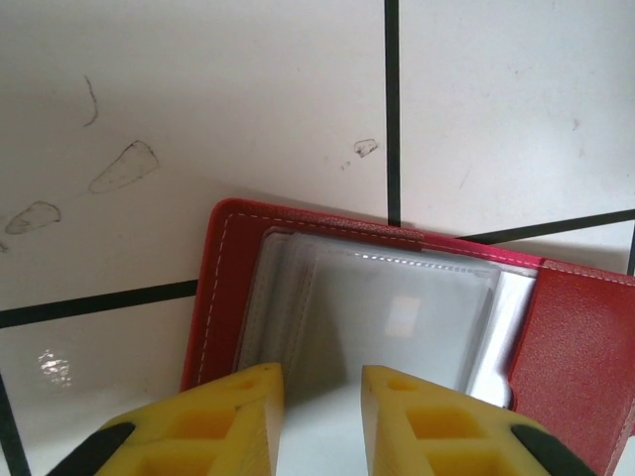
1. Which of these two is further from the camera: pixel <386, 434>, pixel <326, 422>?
pixel <326, 422>
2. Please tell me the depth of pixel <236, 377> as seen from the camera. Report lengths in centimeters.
8.2 cm
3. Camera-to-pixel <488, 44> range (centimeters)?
10.5 cm
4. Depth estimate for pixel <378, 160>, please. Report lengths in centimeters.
10.3 cm
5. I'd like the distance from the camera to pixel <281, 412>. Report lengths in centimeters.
9.4 cm
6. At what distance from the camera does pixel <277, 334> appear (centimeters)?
9.8 cm
